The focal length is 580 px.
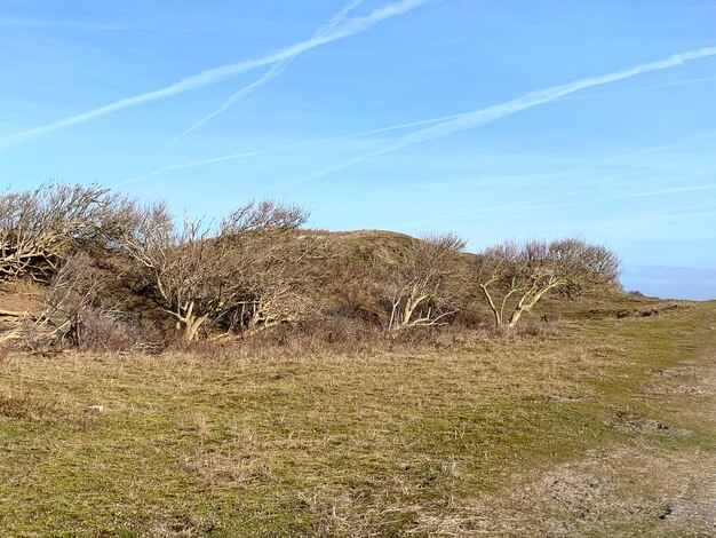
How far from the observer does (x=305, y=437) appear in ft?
29.1

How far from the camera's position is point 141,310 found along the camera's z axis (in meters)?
29.7

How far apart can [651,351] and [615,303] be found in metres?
26.9

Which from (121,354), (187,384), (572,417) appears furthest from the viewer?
(121,354)

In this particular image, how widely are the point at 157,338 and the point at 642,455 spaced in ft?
65.1

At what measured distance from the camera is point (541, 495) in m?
6.48

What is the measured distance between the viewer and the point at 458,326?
34.2 metres

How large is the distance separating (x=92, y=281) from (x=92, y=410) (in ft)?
53.7

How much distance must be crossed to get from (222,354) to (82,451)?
12113mm

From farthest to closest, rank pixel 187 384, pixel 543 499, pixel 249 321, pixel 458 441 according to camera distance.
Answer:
pixel 249 321
pixel 187 384
pixel 458 441
pixel 543 499

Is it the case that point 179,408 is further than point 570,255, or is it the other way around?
point 570,255

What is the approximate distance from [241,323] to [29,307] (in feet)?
31.5

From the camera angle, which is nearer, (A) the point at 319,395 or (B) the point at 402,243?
(A) the point at 319,395

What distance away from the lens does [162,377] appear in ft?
47.6

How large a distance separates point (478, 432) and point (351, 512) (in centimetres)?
412

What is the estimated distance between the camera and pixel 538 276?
34.3m

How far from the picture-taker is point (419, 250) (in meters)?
33.6

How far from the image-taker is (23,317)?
19.5m

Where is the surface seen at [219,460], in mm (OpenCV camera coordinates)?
(-1749, 2411, 7348)

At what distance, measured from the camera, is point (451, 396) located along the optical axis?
1262 cm

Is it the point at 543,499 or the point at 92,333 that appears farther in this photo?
the point at 92,333

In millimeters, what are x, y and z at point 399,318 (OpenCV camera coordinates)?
(2373, 2828, 33188)

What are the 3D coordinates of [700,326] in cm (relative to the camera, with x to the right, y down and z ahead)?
(1727, 291, 2944)
